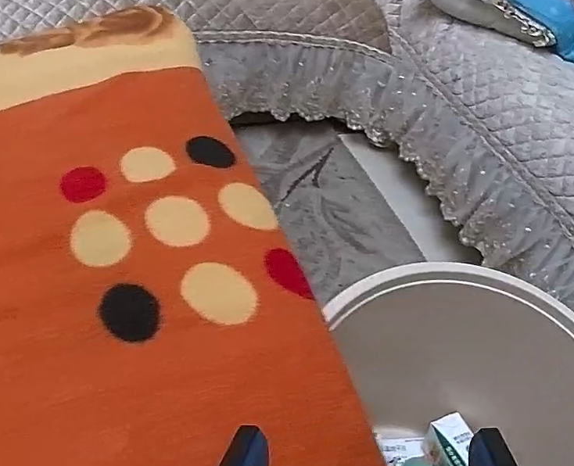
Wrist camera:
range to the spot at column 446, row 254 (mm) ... 926
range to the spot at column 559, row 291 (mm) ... 625
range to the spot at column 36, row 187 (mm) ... 252
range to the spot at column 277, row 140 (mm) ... 1129
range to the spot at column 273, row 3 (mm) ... 920
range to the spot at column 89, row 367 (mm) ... 180
